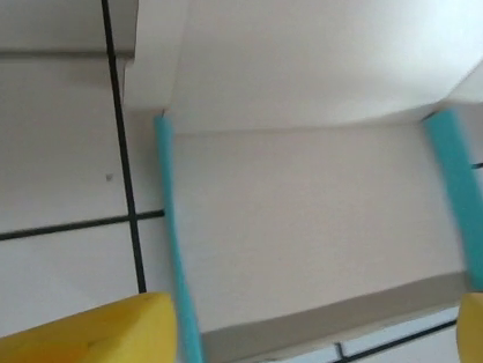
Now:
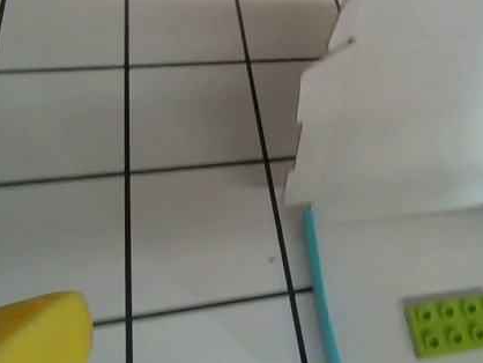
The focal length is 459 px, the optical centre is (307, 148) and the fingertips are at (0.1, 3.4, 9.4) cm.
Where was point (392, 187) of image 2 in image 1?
[264, 94]
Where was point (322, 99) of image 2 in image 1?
out of view
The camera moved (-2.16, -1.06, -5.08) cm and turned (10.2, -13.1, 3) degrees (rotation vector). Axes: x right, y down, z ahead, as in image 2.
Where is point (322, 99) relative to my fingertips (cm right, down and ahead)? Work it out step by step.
In image 1: out of view, so can't triangulate
Depth by eye ≈ 23.0 cm
Right of the camera = (x − centre x) × depth / focal length = (322 − 307) × 23.0 / 459 = 0.8 cm
Down from the camera = (y − centre y) × depth / focal length = (99 − 148) × 23.0 / 459 = -2.5 cm
Offset = (right, down, depth) − fingertips = (0.8, -2.5, 23.0) − (0.1, 3.4, 9.4) = (0.7, -5.9, 13.6) cm
Would closing now pinch that exact spot? no
